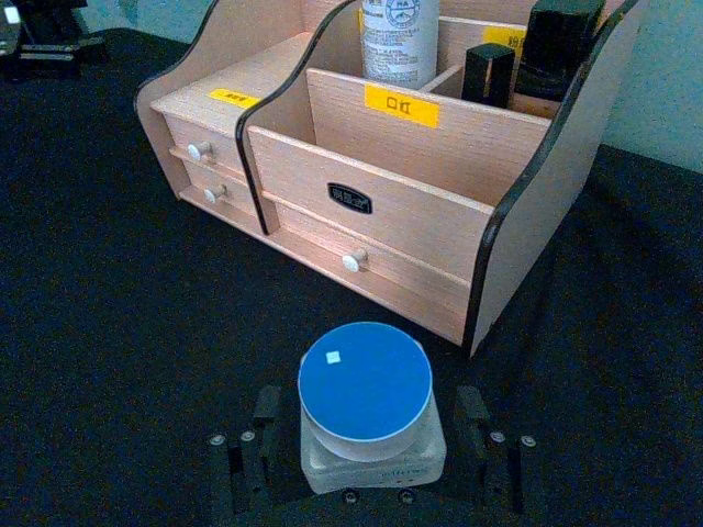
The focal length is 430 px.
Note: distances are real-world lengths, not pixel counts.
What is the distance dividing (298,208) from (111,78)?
501mm

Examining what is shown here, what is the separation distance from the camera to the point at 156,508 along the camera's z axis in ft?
0.658

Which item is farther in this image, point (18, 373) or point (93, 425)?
point (18, 373)

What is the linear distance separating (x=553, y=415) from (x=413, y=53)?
0.689 ft

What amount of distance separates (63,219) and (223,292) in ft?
0.617

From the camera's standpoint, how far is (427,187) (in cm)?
20.2

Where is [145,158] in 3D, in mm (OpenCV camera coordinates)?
(-205, -106, 433)

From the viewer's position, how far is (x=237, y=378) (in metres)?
0.245

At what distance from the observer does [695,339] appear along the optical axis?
0.231 metres

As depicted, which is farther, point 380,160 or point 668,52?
point 668,52

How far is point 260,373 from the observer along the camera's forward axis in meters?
0.246

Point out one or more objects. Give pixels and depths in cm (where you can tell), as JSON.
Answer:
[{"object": "box", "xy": [385, 165]}, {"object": "round blue lid", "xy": [365, 395], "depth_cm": 16.8}]

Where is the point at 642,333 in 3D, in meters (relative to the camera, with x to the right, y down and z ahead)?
(0.162, 0.038, 0.237)

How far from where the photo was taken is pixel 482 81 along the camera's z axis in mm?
232

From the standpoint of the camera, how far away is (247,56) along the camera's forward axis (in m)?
0.367

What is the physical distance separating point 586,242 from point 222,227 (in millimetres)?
265

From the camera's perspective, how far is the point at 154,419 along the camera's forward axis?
9.14 inches

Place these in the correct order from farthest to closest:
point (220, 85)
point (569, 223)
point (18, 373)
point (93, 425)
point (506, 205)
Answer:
point (220, 85)
point (569, 223)
point (18, 373)
point (93, 425)
point (506, 205)
